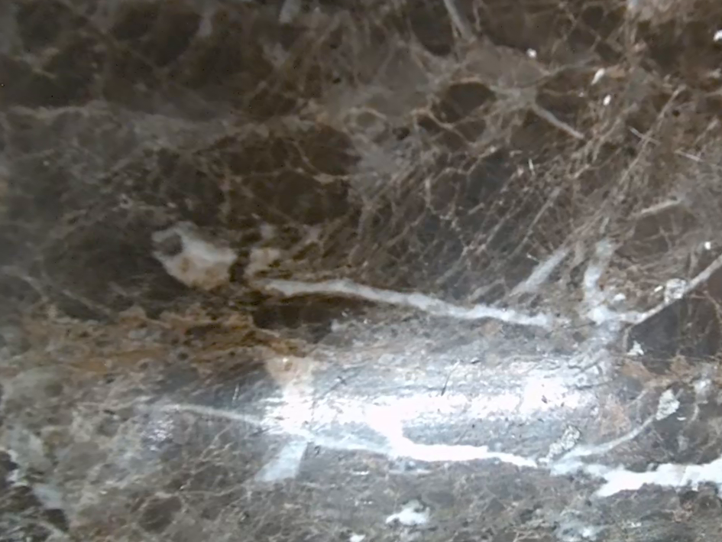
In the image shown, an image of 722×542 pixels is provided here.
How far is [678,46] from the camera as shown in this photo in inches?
5.11

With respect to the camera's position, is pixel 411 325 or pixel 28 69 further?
pixel 411 325

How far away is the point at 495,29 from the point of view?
0.125 m

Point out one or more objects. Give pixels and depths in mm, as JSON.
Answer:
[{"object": "marble tabletop", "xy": [376, 227], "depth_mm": 133}]

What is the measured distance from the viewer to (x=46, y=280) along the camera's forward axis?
12.8 cm

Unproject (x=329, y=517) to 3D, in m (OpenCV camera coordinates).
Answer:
(-0.008, 0.067, 0.151)

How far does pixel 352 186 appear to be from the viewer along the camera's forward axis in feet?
0.426

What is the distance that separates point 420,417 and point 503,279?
0.044 m

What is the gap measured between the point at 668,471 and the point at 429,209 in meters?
0.128

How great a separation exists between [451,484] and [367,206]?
84mm

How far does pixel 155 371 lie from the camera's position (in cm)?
13.6

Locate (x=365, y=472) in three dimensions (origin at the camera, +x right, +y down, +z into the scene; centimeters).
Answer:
(0.3, 5.4, 14.9)

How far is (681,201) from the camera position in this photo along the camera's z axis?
14.1cm

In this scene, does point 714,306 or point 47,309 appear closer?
point 47,309

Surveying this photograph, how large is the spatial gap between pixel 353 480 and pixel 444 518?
33 mm

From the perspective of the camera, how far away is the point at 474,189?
0.133 m

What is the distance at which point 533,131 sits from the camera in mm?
131
